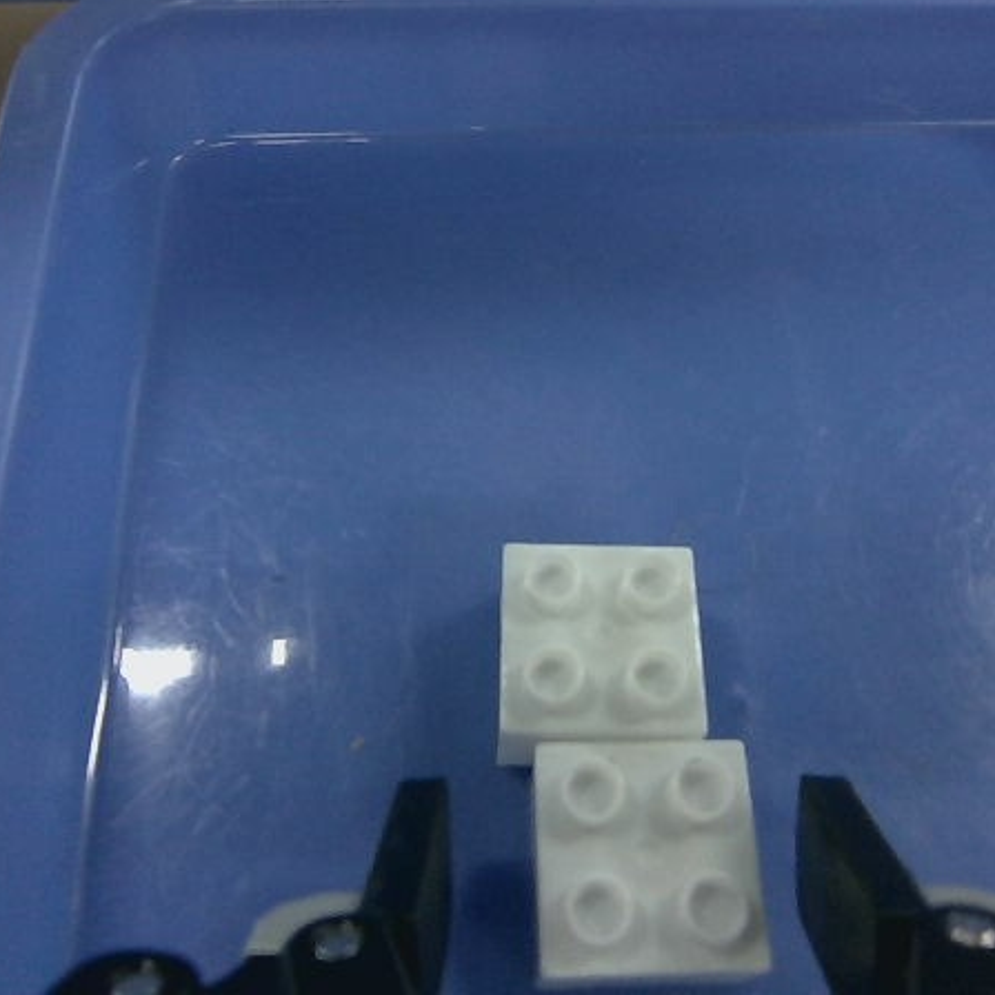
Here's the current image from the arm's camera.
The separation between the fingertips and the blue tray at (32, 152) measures 169 mm.
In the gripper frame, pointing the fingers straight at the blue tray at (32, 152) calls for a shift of 112 mm left and 115 mm up.
